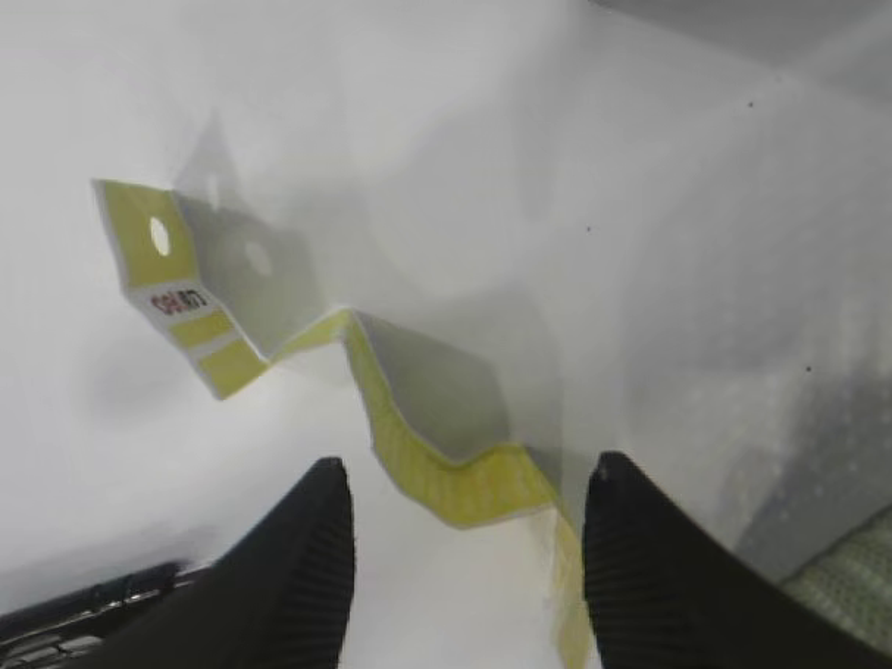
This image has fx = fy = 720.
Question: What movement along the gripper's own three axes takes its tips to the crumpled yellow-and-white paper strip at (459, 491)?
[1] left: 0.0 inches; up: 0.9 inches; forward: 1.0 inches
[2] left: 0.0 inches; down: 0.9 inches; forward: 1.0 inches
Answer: [2]

